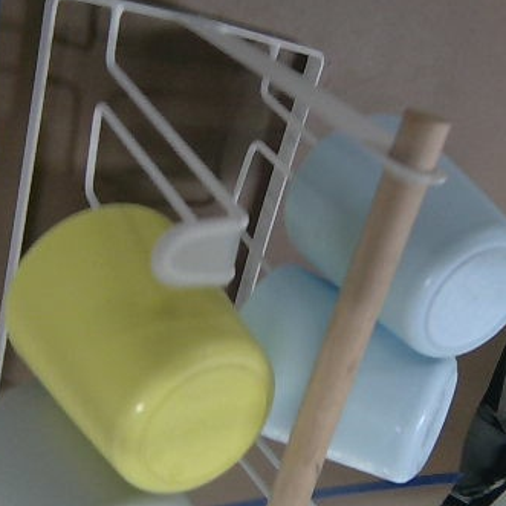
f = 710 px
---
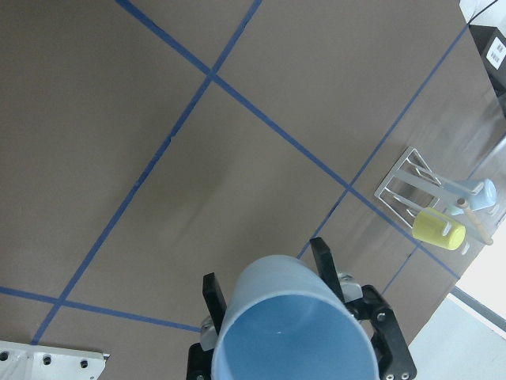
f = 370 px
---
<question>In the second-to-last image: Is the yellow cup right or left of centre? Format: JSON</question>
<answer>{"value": "left"}</answer>
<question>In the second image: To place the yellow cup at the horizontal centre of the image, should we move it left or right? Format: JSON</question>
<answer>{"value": "left"}</answer>
